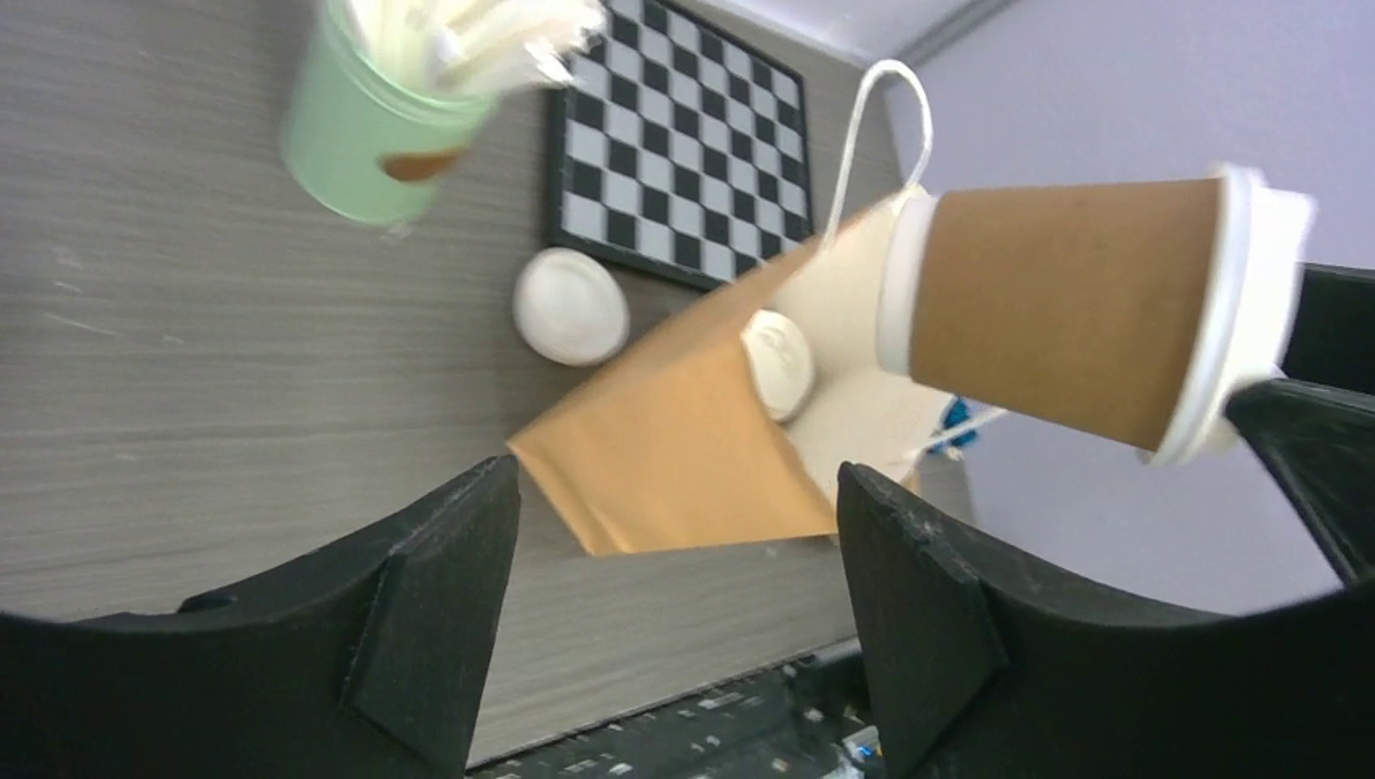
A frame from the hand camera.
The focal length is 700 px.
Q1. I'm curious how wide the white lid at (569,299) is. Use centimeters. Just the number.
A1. 9.2

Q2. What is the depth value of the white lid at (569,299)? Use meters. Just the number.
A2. 0.554

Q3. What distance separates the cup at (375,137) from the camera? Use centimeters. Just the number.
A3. 40.9

